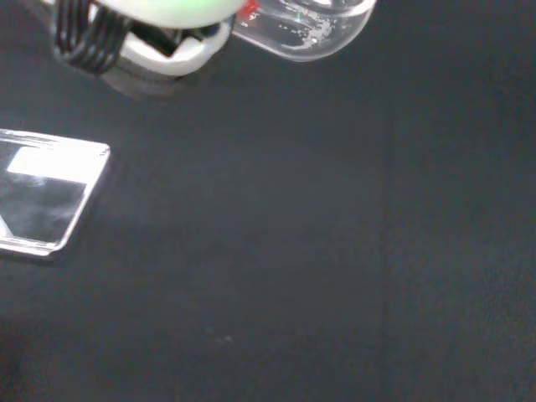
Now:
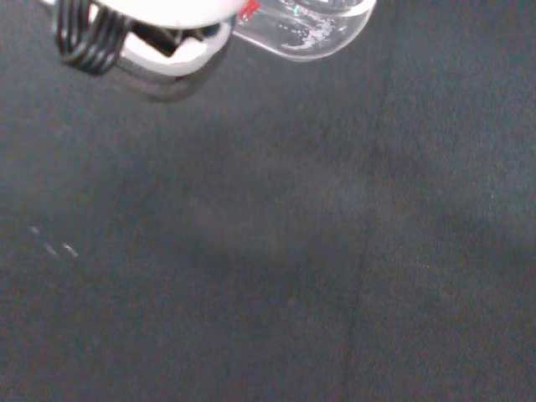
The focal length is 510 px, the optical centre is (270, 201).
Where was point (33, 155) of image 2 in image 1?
[199, 285]
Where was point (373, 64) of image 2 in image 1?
[381, 211]
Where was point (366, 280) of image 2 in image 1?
[392, 343]
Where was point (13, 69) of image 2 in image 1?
[178, 234]
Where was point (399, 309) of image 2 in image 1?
[413, 358]
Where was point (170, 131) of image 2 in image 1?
[270, 263]
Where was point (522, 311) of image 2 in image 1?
[482, 354]
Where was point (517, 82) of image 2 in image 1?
[470, 214]
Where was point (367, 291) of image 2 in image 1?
[394, 349]
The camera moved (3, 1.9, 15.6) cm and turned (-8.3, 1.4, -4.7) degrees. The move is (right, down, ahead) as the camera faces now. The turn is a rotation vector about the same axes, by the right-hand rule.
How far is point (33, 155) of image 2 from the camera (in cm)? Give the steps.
Same point in image 1: (199, 285)
Lens distortion: small
Corrected for the turn = (199, 285) rotated by (8.3, -1.4, 4.7) degrees = (184, 204)
Disparity in x = 184 − 33 = 151 px
Pixels from centre = 184 − 270 = -86 px
Depth = (focal length × move right − pixels from centre × move ahead) / disparity = (510 × 3 − (-86) × 15.6) / 151 = (1530 − (-1341.6)) / 151 = 2871.6 / 151 = 19.0 cm
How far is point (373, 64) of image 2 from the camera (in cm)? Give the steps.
Same point in image 1: (381, 211)
Lens distortion: small
Corrected for the turn = (381, 211) rotated by (8.3, -1.4, 4.7) degrees = (371, 146)
Disparity in y = 146 − 64 = 82 px
Pixels from centre = 146 − 201 = -55 px
Depth = (focal length × move down − pixels from centre × move ahead) / disparity = (510 × 1.9 − (-55) × 15.6) / 82 = (969 − (-858)) / 82 = 1827 / 82 = 22.3 cm
